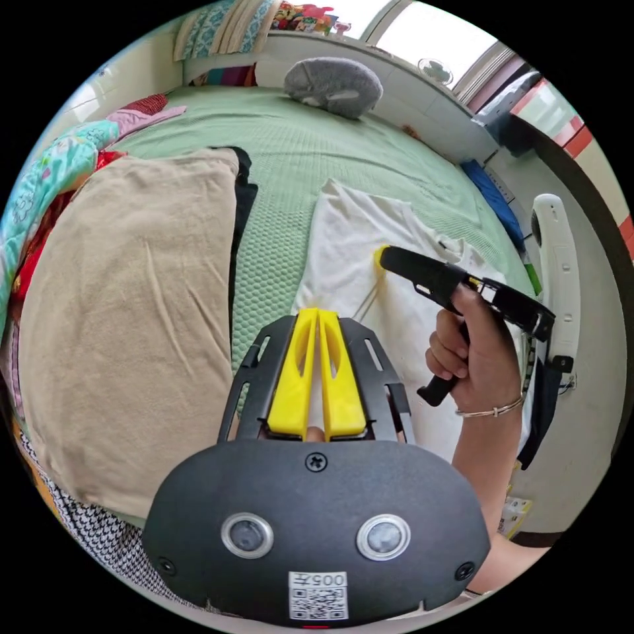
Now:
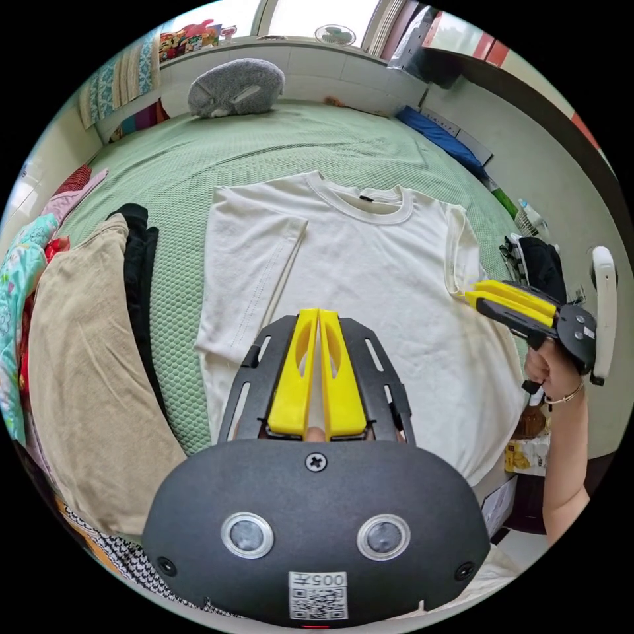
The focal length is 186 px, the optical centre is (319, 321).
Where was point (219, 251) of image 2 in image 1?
[325, 242]
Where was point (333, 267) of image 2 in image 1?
[411, 295]
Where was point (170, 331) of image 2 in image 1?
[255, 298]
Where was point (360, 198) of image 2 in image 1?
[438, 242]
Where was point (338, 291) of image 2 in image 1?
[411, 317]
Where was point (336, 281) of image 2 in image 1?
[411, 308]
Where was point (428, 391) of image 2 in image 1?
[450, 420]
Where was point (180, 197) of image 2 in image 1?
[280, 169]
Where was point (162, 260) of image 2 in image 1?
[258, 222]
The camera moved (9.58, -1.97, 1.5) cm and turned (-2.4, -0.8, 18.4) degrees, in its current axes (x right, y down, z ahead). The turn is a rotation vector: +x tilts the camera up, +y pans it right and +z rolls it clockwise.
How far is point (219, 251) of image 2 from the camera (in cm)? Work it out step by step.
In image 1: (325, 242)
Lens distortion: too large to triangulate
Estimated depth ≈ 19.2 cm
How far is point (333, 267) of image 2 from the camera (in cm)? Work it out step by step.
In image 1: (411, 295)
Lens distortion: too large to triangulate
Estimated depth ≈ 22.3 cm
